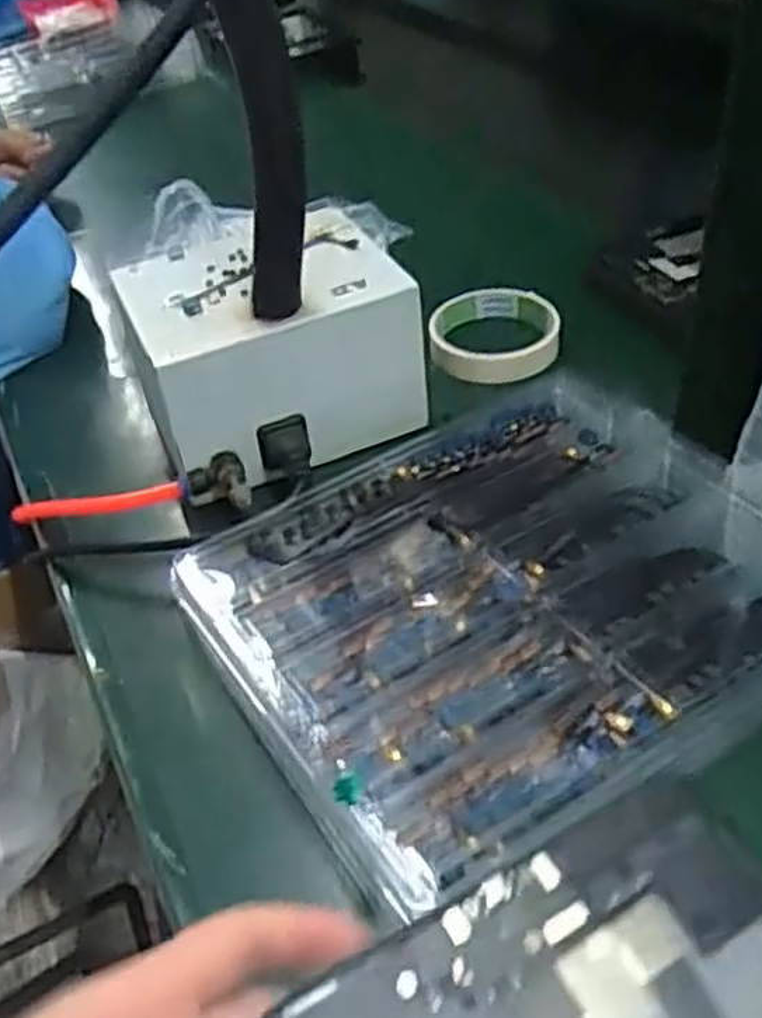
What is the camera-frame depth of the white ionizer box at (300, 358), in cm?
58.1
